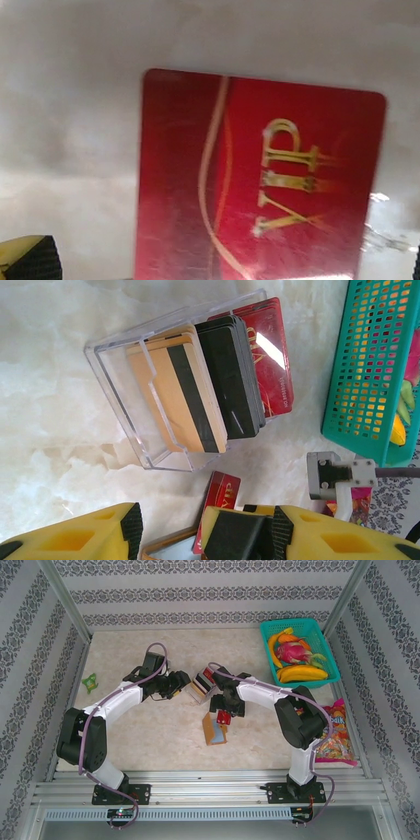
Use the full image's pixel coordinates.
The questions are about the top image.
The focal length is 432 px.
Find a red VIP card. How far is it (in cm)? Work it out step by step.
Location: (258, 187)
Endpoints: (138, 210), (365, 220)
Span in the image = √((365 - 138)² + (220 - 210)²) = 227 px
Actual span ≈ 5.7 cm
Distance = focal length × actual span / span in the image = 432 × 5.7 / 227 = 10.8 cm
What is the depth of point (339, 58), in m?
0.09
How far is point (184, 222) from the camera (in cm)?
11.0
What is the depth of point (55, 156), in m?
0.11
